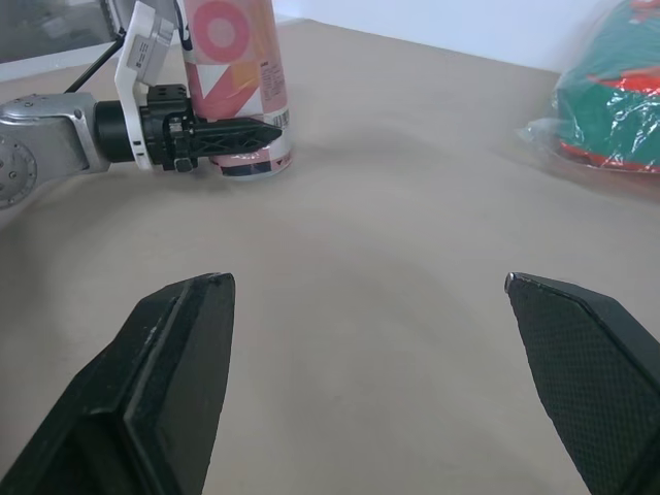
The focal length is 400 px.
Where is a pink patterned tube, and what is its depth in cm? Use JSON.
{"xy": [232, 59], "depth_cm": 28.6}
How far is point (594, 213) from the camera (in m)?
0.288
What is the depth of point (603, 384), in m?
0.066
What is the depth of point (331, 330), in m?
0.210
